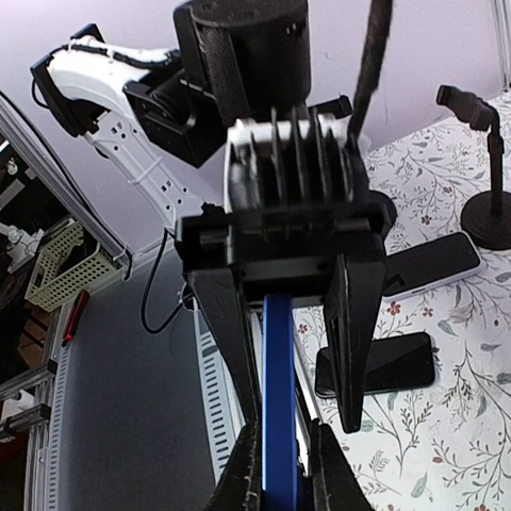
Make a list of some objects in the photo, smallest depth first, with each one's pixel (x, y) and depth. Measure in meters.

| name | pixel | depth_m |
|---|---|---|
| black smartphone | [451, 258] | 0.457 |
| red utility knife | [81, 300] | 0.761 |
| yellow plastic basket | [48, 290] | 0.789 |

